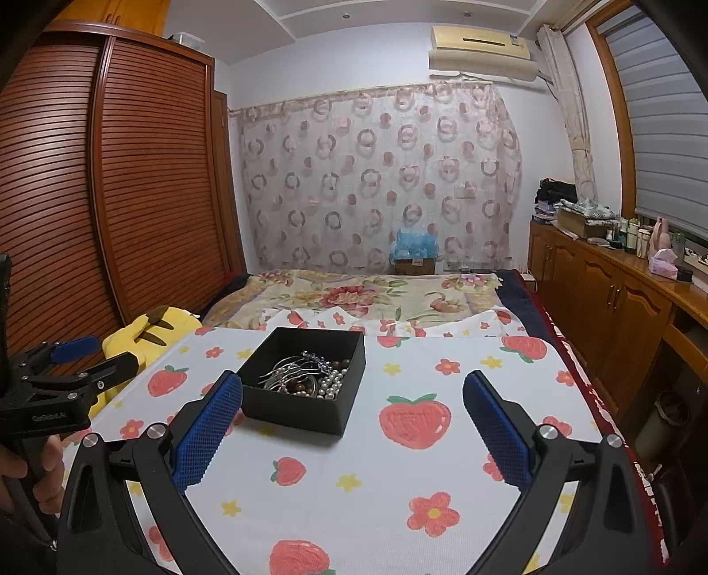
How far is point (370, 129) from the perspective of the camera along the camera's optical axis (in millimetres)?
1822

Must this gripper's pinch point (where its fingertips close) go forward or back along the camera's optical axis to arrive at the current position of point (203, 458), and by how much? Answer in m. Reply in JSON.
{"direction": "back", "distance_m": 0.060}

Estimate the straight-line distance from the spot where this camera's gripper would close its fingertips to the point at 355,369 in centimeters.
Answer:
19.0

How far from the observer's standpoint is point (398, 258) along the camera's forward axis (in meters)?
2.040

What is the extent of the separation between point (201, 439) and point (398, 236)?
2.177m

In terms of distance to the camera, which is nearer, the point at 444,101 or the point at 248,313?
the point at 248,313

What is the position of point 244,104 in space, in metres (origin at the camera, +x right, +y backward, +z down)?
(-0.986, -1.867, -1.772)

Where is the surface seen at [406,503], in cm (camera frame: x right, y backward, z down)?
(4.7, -18.3, 17.7)

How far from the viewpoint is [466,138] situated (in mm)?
1690

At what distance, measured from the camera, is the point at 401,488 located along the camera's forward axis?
0.198m

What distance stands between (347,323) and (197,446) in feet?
3.204

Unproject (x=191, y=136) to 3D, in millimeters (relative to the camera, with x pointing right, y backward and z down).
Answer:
(-788, -986, -795)

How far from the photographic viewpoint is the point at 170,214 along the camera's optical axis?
94.8cm

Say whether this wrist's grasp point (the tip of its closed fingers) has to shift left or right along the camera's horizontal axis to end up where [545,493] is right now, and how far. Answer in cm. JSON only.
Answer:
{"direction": "right", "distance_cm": 4.4}

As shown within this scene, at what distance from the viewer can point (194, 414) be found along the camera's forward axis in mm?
74

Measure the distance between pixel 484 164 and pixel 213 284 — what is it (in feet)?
6.639

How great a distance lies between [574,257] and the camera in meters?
1.239

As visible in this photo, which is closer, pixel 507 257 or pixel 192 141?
pixel 192 141

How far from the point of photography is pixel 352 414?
293 millimetres

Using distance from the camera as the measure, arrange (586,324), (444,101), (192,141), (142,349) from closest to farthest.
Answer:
(142,349) < (192,141) < (586,324) < (444,101)

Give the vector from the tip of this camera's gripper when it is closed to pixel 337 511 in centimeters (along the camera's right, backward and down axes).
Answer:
(-1.4, -5.3, 14.8)

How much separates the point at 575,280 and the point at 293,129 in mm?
2337

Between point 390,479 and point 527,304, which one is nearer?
point 390,479

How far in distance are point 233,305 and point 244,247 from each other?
132.9cm

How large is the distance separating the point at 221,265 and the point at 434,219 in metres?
1.580

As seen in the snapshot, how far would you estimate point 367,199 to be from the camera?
2.059m

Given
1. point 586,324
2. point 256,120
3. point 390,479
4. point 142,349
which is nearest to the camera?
point 390,479
